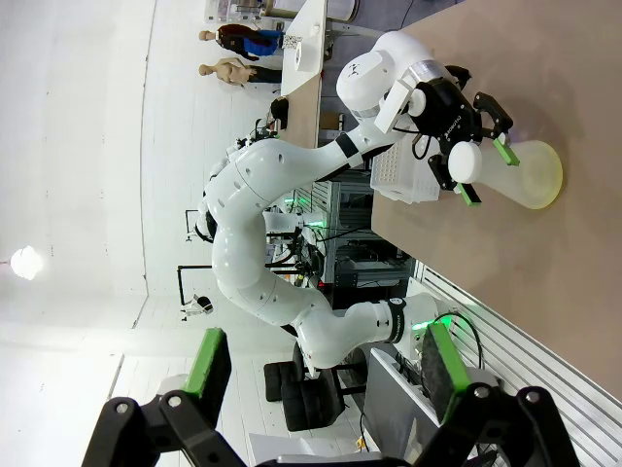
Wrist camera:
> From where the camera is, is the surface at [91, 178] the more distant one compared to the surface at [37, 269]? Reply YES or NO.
YES
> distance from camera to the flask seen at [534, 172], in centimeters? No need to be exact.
41
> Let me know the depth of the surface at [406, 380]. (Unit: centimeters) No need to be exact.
102
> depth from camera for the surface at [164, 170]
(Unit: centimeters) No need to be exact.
449
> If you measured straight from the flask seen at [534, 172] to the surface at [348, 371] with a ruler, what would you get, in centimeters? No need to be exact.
317
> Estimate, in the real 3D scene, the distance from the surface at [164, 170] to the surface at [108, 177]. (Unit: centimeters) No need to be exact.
82
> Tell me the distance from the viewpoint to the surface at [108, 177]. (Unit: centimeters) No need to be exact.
422
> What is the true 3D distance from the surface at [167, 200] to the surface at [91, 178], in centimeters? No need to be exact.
116
